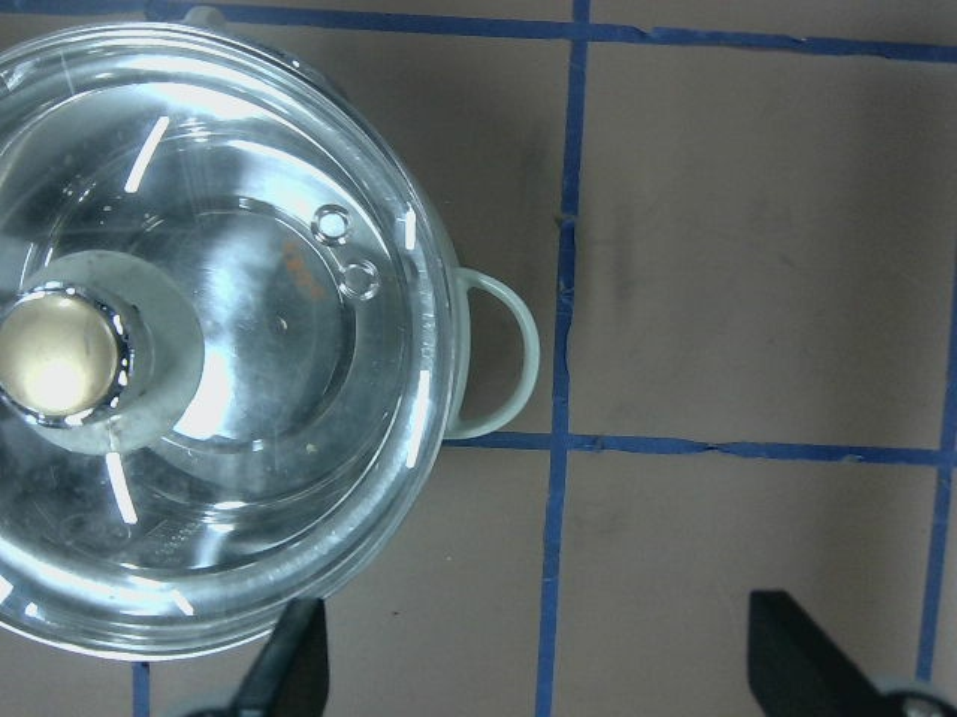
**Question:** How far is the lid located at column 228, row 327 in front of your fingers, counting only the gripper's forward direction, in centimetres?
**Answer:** 19.3 cm

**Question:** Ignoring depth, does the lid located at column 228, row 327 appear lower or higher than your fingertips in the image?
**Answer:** higher

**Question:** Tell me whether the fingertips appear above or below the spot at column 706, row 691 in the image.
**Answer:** above

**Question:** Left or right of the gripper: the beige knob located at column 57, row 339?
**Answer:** left

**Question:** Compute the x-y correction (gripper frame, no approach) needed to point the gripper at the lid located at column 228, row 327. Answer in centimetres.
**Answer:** left by 14.0 cm and up by 5.6 cm

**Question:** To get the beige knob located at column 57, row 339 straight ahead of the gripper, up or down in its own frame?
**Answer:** up

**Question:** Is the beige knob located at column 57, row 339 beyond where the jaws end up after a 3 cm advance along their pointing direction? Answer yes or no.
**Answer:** yes

